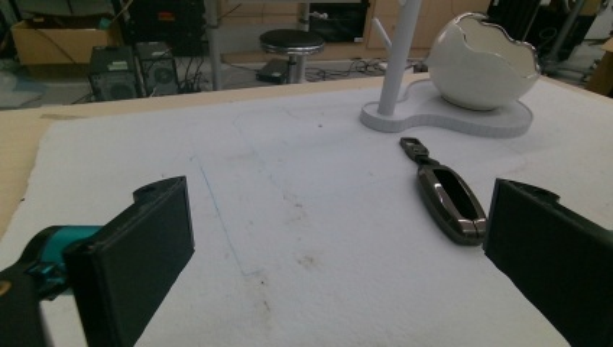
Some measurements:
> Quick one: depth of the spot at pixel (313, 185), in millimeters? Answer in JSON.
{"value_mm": 276}
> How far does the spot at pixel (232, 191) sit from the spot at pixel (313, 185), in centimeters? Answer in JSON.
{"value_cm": 6.9}
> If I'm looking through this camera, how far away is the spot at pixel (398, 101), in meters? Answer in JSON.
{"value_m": 0.414}
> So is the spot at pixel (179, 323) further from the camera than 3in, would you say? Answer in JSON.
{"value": true}
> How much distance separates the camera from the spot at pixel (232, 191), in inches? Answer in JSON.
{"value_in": 10.2}
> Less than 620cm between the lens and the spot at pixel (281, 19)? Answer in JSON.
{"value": true}
